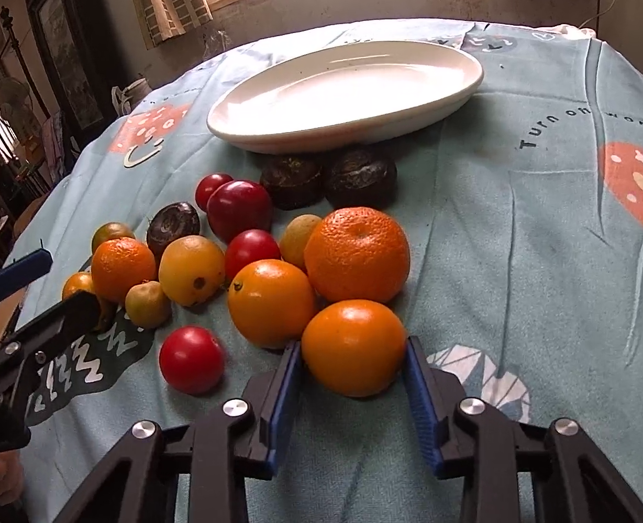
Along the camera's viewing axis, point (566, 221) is 131 mm out.
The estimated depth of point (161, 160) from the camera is 296 mm.
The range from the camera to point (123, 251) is 171 mm.
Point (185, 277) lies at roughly 155 mm from the camera.
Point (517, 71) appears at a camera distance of 242 mm.
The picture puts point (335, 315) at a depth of 110 mm.
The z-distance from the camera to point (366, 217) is 130 mm.
